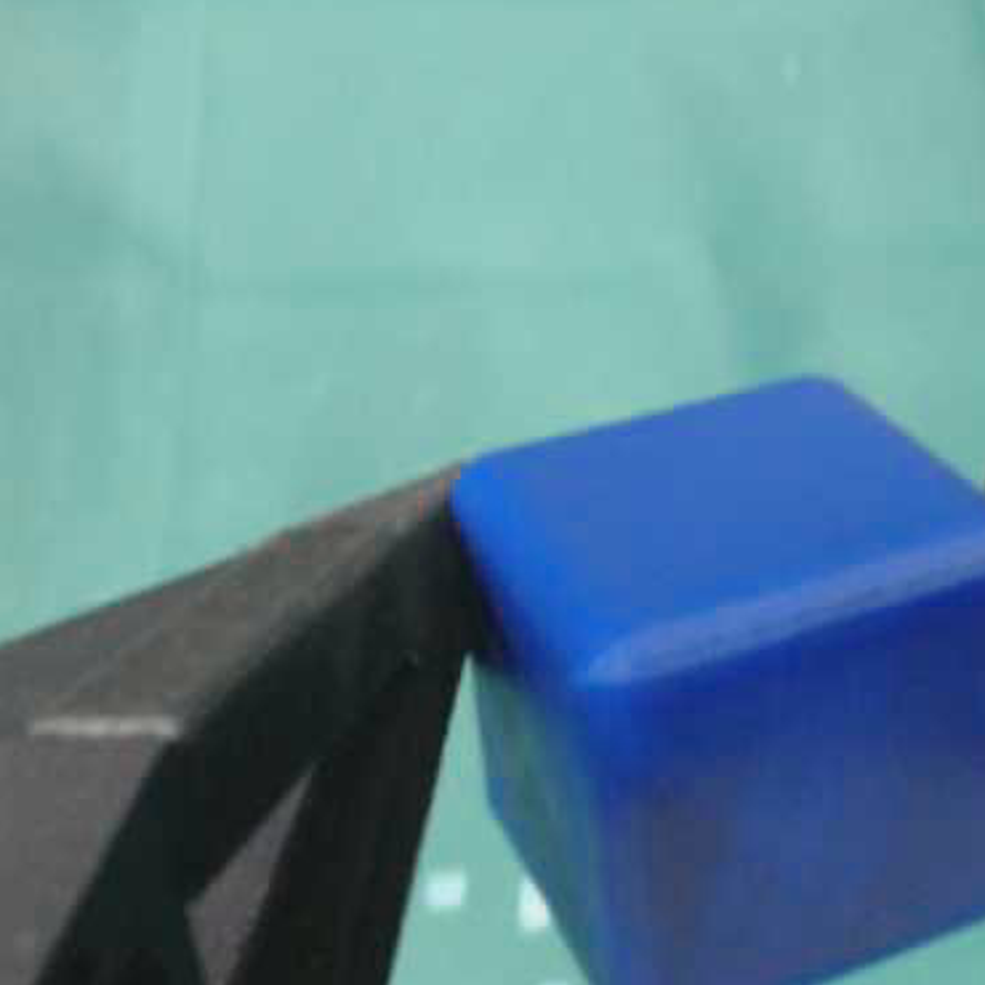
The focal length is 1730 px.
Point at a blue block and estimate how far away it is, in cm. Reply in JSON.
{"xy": [762, 666], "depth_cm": 12.8}
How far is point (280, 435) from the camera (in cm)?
42.8
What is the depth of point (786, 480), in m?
0.15
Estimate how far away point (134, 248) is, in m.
0.44
